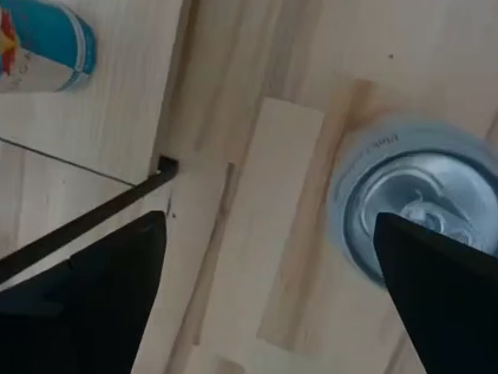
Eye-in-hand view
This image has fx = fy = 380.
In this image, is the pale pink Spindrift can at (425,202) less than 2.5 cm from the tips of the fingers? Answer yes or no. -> No.
